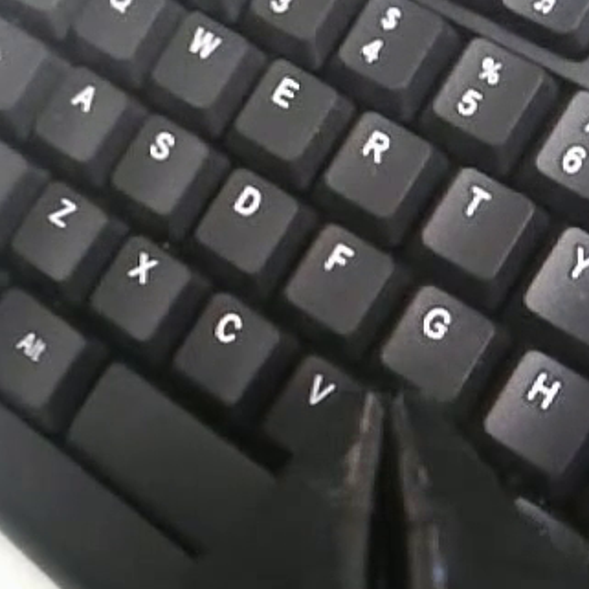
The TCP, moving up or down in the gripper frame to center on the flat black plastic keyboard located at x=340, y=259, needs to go 2 cm up.
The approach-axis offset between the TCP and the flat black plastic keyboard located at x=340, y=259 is 4 cm.
